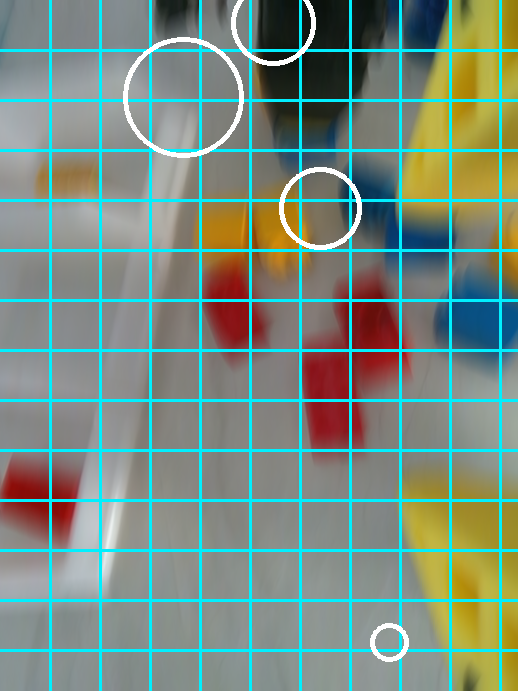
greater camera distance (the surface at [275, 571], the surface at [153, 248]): The surface at [153, 248].
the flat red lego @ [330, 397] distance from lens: 25.8 cm.
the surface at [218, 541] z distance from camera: 27.5 cm.
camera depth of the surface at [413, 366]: 26.5 cm.
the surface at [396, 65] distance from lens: 32.6 cm.
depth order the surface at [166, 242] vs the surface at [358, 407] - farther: The surface at [166, 242].
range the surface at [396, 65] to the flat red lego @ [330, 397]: 26.8 cm.
